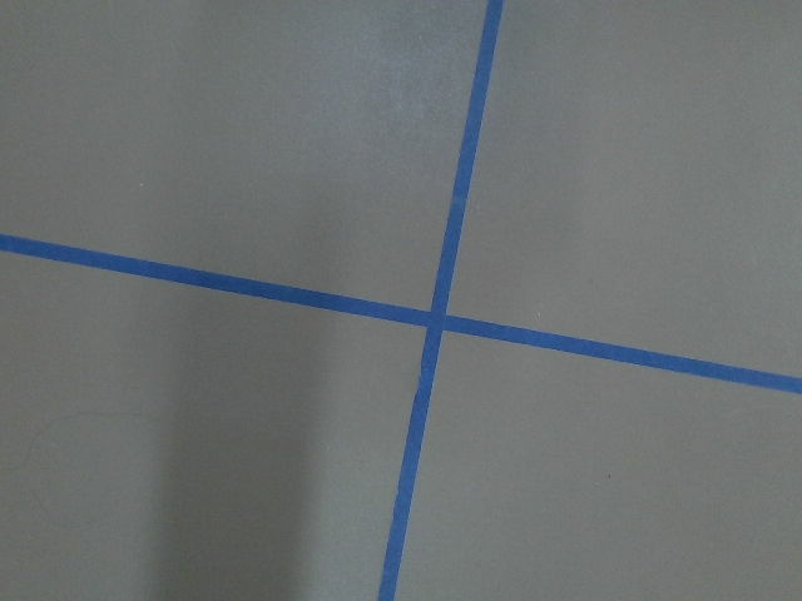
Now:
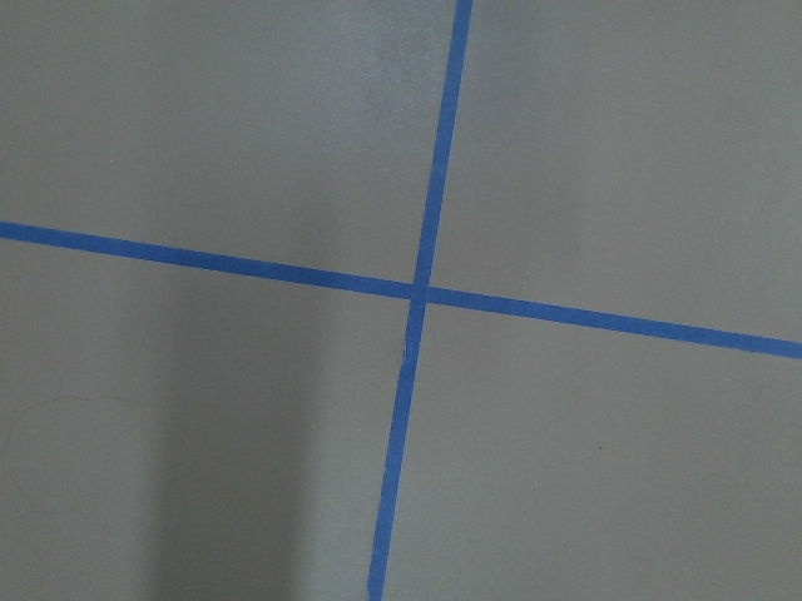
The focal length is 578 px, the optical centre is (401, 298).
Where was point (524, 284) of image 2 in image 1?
[537, 315]
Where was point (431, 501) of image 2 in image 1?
[442, 524]
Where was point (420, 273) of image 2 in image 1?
[437, 302]
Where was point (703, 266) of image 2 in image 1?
[711, 302]
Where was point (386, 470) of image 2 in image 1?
[399, 492]
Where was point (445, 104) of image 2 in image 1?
[466, 139]
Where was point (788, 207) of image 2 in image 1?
[794, 248]
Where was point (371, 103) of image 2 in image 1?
[395, 136]
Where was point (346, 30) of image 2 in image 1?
[373, 66]
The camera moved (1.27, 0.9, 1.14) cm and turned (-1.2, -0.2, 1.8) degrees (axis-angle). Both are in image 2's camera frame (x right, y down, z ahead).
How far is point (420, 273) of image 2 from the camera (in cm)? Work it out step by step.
In image 1: (437, 302)
Lens distortion: small
Corrected for the turn = (437, 302) rotated by (1.2, 0.2, -1.8) degrees = (439, 289)
Disparity in x = 439 - 420 = 19 px
Pixels from centre = 439 - 401 = 38 px
Depth = (focal length * move right - pixels from centre * move ahead) / disparity = (578 * 1.27 - 38 * 1.14) / 19 = (734.06 - 43.32) / 19 = 690.74 / 19 = 36.4 cm
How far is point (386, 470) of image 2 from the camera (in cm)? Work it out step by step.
In image 1: (399, 492)
Lens distortion: small
Corrected for the turn = (399, 492) rotated by (1.2, 0.2, -1.8) degrees = (407, 479)
Disparity in x = 407 - 386 = 21 px
Pixels from centre = 407 - 401 = 6 px
Depth = (focal length * move right - pixels from centre * move ahead) / disparity = (578 * 1.27 - 6 * 1.14) / 21 = (734.06 - 6.84) / 21 = 727.22 / 21 = 34.6 cm
